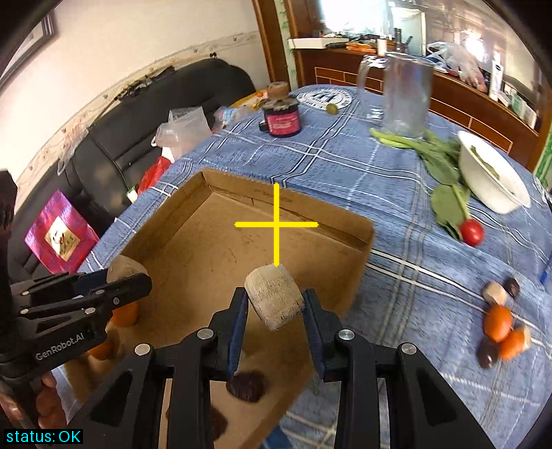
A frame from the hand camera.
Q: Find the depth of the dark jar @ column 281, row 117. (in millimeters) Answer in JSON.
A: {"estimate_mm": 287}
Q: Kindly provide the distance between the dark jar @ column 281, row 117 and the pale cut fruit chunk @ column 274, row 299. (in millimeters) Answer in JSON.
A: {"estimate_mm": 284}
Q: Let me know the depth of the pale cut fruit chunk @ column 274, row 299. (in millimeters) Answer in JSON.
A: {"estimate_mm": 103}
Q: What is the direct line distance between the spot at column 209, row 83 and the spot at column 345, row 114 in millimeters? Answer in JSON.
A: {"estimate_mm": 914}
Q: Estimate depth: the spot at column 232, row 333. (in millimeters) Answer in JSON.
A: {"estimate_mm": 78}
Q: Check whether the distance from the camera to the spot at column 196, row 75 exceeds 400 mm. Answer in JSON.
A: {"estimate": true}
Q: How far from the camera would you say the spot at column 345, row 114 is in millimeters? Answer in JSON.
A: {"estimate_mm": 337}
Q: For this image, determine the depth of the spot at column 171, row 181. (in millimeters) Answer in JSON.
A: {"estimate_mm": 283}
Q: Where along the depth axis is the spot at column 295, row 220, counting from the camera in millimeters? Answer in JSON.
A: {"estimate_mm": 209}
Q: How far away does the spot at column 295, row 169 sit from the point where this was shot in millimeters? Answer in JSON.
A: {"estimate_mm": 263}
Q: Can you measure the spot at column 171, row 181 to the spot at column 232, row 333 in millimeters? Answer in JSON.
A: {"estimate_mm": 275}
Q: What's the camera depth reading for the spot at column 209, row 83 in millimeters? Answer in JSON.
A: {"estimate_mm": 861}
